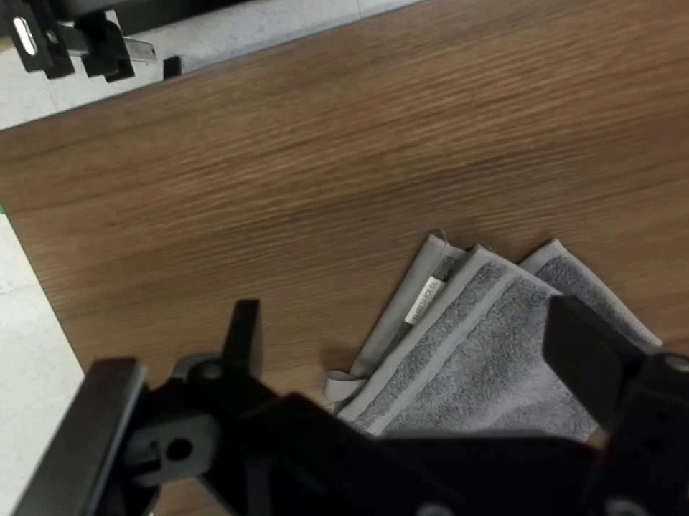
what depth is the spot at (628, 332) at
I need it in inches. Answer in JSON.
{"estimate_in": 16.3}
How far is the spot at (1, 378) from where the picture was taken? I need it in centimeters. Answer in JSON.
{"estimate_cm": 124.6}
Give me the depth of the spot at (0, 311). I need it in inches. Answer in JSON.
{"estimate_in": 46.6}
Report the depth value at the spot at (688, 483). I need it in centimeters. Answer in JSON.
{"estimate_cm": 7.8}
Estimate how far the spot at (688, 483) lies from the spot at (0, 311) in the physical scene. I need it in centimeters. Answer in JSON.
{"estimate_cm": 139.7}
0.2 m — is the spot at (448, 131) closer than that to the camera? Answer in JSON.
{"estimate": false}
